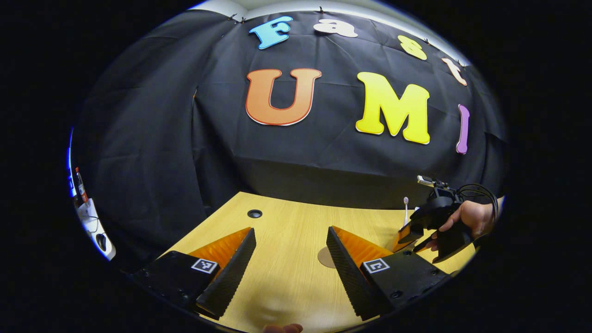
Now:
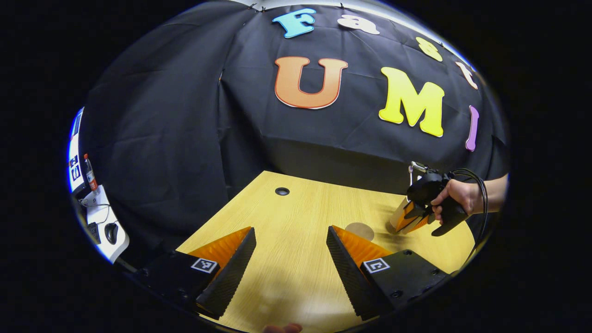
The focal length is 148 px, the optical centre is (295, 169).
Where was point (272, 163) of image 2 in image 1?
[247, 184]
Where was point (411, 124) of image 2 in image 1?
[393, 133]
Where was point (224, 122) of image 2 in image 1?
[198, 142]
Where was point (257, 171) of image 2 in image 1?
[232, 192]
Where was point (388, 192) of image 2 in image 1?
[373, 209]
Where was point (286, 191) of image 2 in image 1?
[260, 213]
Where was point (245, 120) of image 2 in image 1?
[218, 140]
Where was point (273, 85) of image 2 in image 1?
[244, 101]
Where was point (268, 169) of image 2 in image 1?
[243, 190]
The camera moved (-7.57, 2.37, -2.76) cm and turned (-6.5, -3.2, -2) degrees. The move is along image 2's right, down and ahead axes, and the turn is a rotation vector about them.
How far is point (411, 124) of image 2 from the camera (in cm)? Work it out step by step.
Same point in image 1: (393, 133)
Lens distortion: too large to triangulate
Estimated depth ~ 47.1 cm
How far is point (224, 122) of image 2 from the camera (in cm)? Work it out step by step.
Same point in image 1: (198, 142)
Lens distortion: too large to triangulate
Estimated depth ~ 57.4 cm
